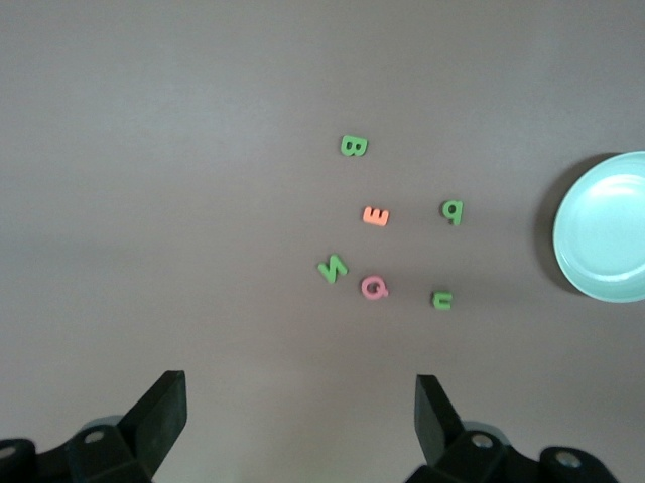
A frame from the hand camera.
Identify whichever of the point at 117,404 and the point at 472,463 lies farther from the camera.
the point at 117,404
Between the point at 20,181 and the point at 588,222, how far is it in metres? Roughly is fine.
0.76 m
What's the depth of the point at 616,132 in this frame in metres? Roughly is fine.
0.50 m
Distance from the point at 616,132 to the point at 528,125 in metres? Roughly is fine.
0.11 m
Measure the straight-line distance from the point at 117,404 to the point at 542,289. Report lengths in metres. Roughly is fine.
0.65 m
